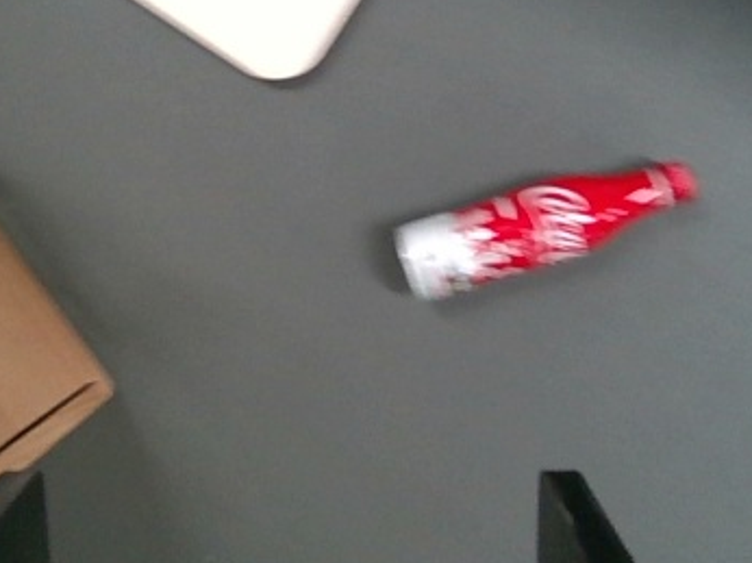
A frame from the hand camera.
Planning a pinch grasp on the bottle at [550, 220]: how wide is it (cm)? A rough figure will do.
Approx. 5 centimeters.
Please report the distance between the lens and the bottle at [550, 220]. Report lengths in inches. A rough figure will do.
Approx. 21 inches.
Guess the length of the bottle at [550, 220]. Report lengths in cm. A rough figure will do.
Approx. 20 centimeters.
